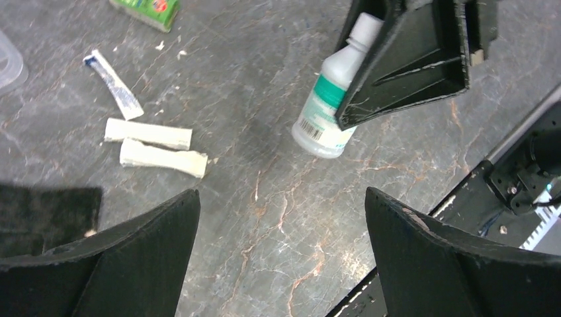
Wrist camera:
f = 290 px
Q1. What's the distance between the surface at (x=417, y=262) and the surface at (x=49, y=201)?
A) 16.2 centimetres B) 31.3 centimetres
A1. B

Q2. What's the distance between the surface at (x=236, y=28) and the surface at (x=220, y=273)?
A) 108.1 centimetres B) 28.0 centimetres C) 14.2 centimetres D) 55.0 centimetres
A2. B

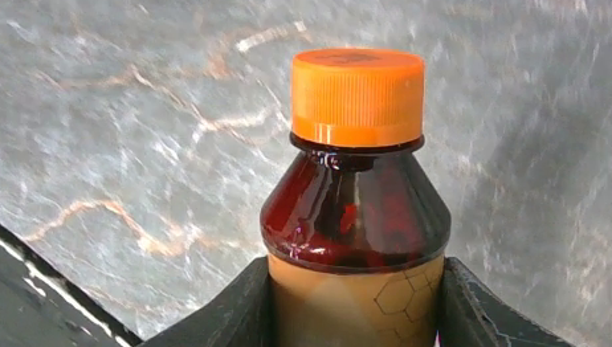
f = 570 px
Q3. What's the distance between the surface at (x=493, y=81) and the surface at (x=89, y=262)?
A) 12.1 centimetres B) 21.5 centimetres
A3. B

Q4. What's the distance between the surface at (x=575, y=33) and the surface at (x=142, y=305)?
A) 23.0 centimetres B) 130.1 centimetres C) 73.0 centimetres D) 41.0 centimetres
A4. A

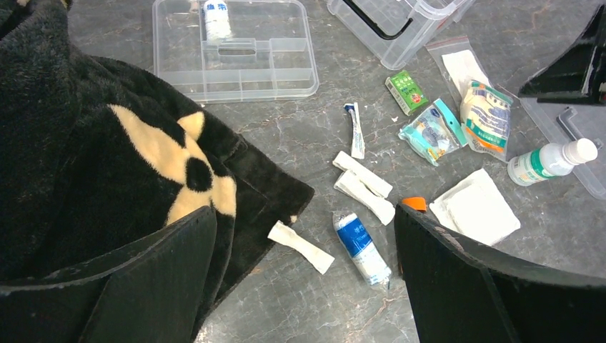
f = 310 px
Q5. What's the distance between the surface at (x=317, y=77) and the surface at (x=100, y=48)?
A) 59.6 centimetres B) 6.3 centimetres C) 13.4 centimetres D) 28.2 centimetres
A5. D

Q6. What's the distance between the surface at (x=497, y=124) and the surface at (x=318, y=279)?
A) 112.6 centimetres B) 19.4 centimetres C) 62.6 centimetres D) 34.9 centimetres
A6. D

